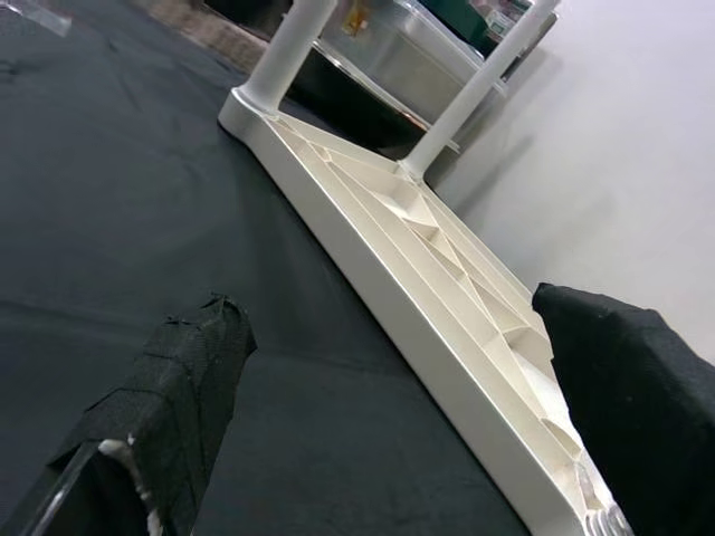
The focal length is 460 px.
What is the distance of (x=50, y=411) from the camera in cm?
16.7

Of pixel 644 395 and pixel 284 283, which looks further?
pixel 284 283

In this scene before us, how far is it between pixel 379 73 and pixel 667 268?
21.65 inches

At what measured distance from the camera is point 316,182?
43.6 cm

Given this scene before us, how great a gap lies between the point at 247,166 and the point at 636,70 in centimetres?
67.8

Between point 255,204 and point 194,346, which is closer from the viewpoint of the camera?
point 194,346

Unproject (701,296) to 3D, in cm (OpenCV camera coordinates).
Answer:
(45.2, 3.2, 58.7)

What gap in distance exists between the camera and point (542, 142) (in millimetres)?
826

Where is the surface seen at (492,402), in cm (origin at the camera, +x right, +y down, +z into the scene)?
(9.7, 9.5, 32.4)

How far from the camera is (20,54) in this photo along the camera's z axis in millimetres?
337

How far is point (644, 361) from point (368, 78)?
80.2 centimetres

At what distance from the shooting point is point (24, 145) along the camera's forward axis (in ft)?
0.87

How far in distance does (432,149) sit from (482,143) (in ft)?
0.73

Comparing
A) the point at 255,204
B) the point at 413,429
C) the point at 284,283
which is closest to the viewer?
the point at 413,429

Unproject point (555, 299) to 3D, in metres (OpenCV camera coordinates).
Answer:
(0.041, 0.006, 0.093)

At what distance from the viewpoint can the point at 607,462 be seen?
79 mm

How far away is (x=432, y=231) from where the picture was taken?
606 mm

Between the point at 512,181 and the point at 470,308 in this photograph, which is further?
the point at 512,181

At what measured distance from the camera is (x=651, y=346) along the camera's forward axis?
71 millimetres

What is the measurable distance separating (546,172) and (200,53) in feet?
1.98

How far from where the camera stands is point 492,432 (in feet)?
1.06

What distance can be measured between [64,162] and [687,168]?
0.76m

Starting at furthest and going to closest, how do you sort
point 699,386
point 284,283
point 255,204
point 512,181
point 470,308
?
1. point 512,181
2. point 470,308
3. point 255,204
4. point 284,283
5. point 699,386
